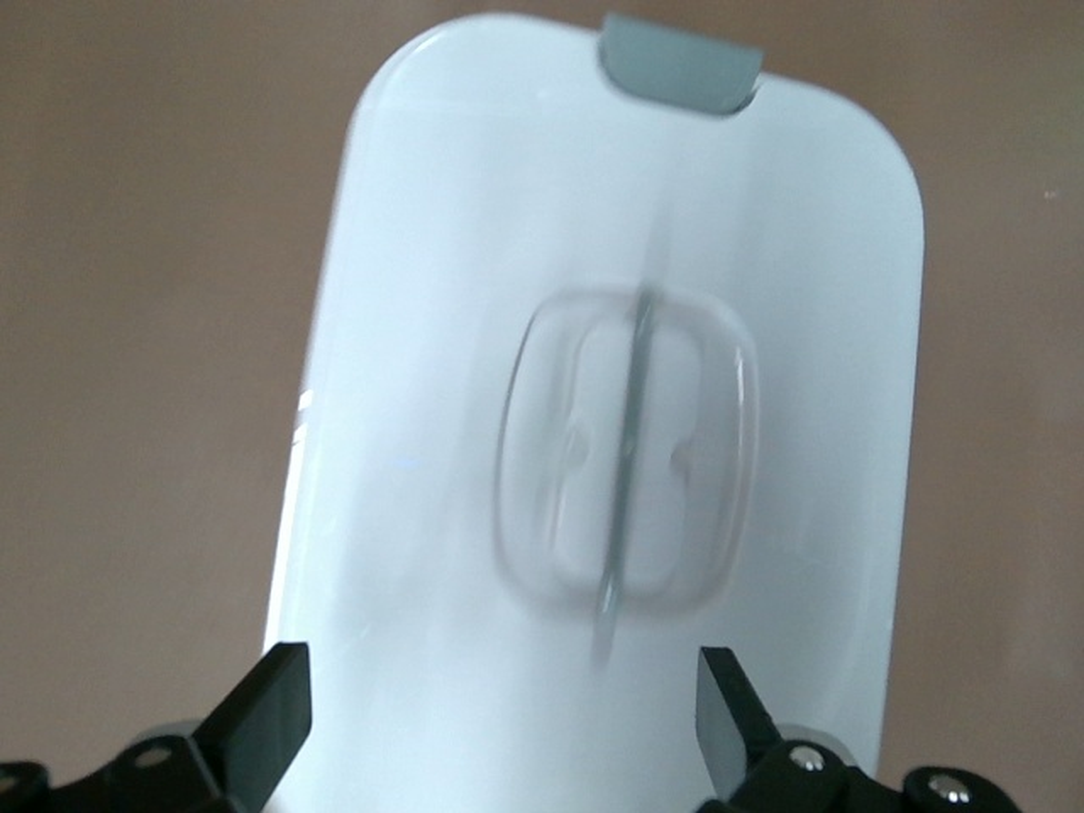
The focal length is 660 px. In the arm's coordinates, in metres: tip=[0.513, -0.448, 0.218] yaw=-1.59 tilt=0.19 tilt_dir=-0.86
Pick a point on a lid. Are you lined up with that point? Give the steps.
Lid: at (424, 305)
Spot straight below the gripper: (487, 584)
Offset right in the image ≈ -0.023 m
Offset up in the image ≈ 0.110 m
Image right, in the arm's axes = (cos(yaw), sin(yaw)) = (cos(-1.59), sin(-1.59)) = (-0.019, -1.000)
Image up, in the arm's axes = (-sin(yaw), cos(yaw)) = (1.000, -0.019)
Move = offset right × image right + offset up × image up = -0.023 × (-0.019, -1.000) + 0.110 × (1.000, -0.019) = (0.110, 0.021) m
Target = tip + move = (0.513, -0.448) + (0.110, 0.021) = (0.623, -0.427) m
Distance to move = √(0.110² + 0.021²) = 0.112 m
Lined up (within 0.02 m)? 0.112 ≥ 0.02, so no
